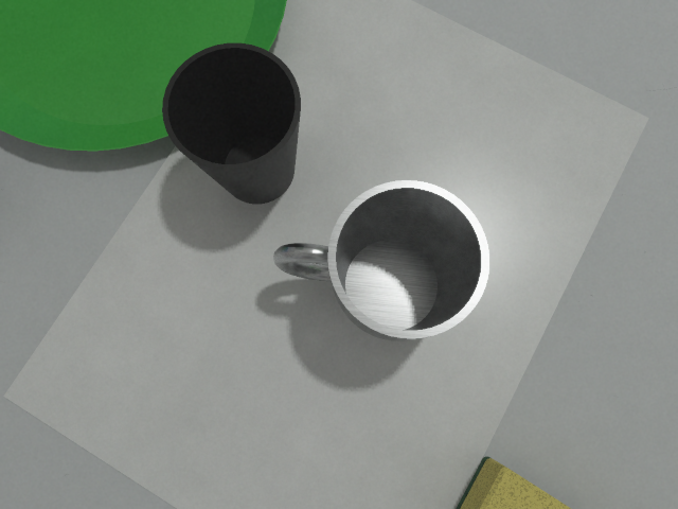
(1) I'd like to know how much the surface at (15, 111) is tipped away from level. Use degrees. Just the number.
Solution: 33
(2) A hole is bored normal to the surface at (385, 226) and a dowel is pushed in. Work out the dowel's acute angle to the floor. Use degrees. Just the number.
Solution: 6
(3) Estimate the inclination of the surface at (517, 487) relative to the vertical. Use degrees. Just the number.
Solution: 89
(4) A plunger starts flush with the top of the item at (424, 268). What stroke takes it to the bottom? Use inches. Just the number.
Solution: 3.4
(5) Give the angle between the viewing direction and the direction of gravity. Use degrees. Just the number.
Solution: 12
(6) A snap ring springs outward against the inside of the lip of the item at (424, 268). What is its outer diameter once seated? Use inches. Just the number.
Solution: 2.8
